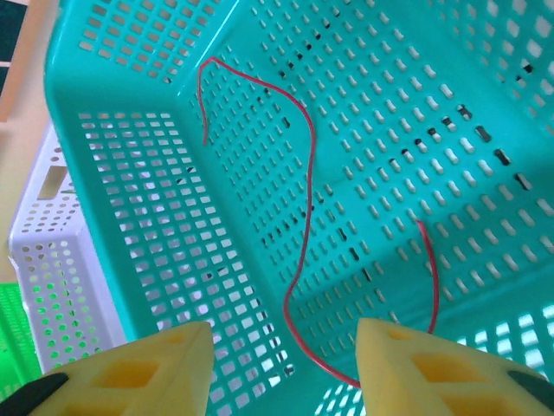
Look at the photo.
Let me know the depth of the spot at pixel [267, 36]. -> Its depth is about 25.6cm.
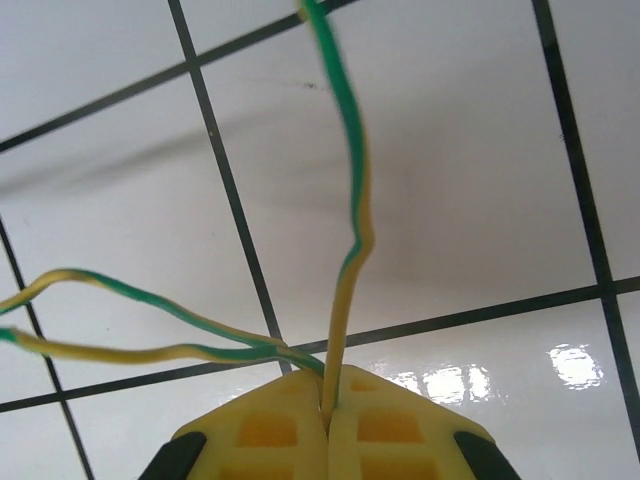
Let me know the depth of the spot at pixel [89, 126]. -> Its depth is about 13.9cm.
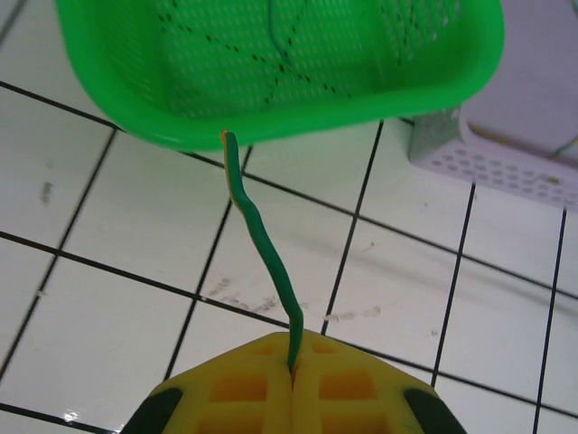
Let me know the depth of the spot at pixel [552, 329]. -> Its depth is about 31.4cm.
